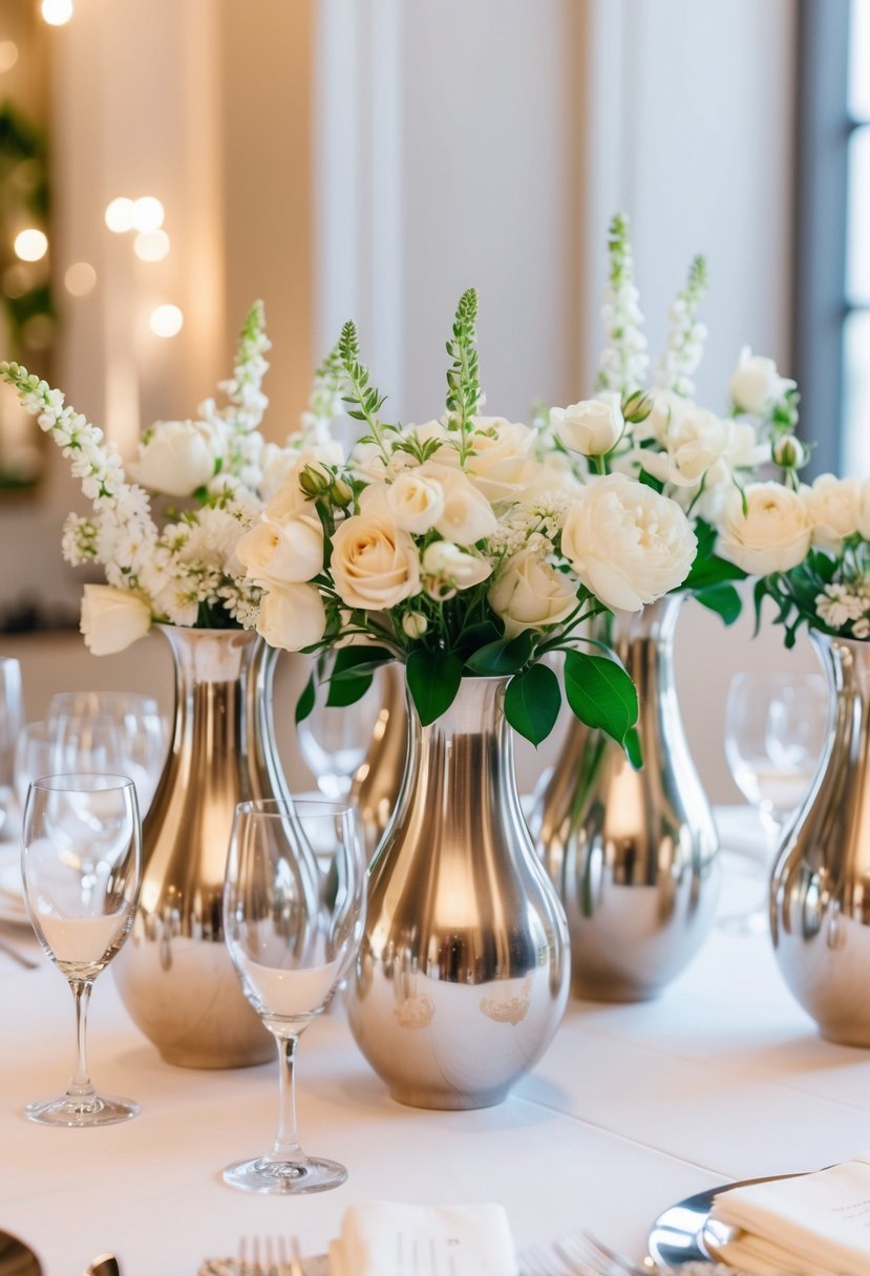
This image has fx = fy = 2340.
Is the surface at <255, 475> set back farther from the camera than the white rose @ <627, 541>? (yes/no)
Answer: yes
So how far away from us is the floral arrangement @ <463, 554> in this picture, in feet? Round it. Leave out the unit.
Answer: 4
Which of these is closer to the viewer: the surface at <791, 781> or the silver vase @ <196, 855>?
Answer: silver vase @ <196, 855>
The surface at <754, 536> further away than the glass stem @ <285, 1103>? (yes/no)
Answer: yes
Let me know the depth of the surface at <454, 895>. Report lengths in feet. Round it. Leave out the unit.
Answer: 4
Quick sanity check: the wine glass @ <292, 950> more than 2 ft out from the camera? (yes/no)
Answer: yes
